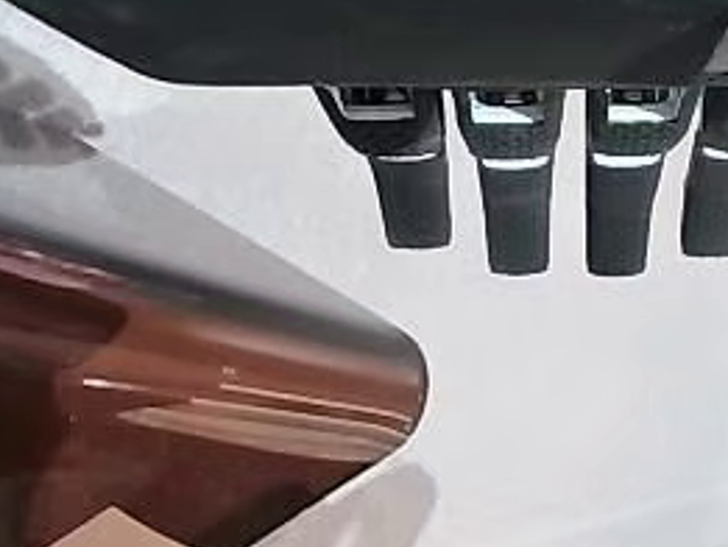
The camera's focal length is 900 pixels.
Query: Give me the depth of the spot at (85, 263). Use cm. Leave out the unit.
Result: 27.7
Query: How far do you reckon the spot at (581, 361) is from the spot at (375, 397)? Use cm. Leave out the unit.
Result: 67.8
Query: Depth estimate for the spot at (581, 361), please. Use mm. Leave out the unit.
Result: 973
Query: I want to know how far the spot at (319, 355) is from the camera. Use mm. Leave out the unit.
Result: 323
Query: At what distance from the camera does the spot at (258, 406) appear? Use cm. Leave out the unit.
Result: 32.2
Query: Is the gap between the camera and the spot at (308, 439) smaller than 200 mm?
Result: no
